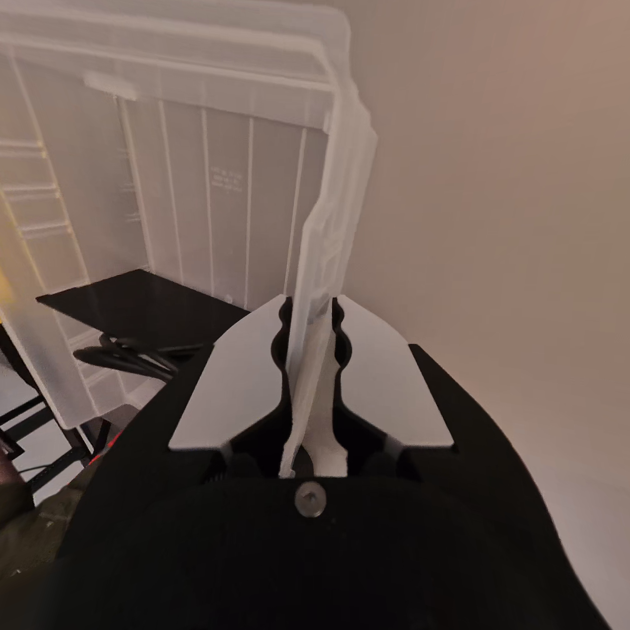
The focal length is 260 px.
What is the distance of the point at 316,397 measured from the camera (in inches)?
9.50

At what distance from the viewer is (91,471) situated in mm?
510

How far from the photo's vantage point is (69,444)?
1.779 m

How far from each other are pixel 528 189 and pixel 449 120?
0.159 feet

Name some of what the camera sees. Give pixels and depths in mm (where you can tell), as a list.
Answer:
- plain pale wall [494,204]: 130 mm
- clear plastic bin [191,191]

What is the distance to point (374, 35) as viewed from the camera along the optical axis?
119 millimetres

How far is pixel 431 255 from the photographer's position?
151 mm

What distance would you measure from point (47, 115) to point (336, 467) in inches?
13.90

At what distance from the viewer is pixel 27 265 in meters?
0.176

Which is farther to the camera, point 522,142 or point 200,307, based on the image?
point 200,307

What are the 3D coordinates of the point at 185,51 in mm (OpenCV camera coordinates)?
(-48, -98, 98)

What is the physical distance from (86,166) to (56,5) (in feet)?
0.405

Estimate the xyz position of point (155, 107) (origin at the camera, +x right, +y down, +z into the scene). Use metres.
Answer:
(-0.105, -0.137, 0.174)

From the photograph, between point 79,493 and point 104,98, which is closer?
point 104,98

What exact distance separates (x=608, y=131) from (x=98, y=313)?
11.33 inches

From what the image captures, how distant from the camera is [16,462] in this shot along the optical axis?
1648 millimetres

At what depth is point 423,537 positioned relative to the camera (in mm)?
45

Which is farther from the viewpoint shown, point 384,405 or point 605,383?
point 605,383
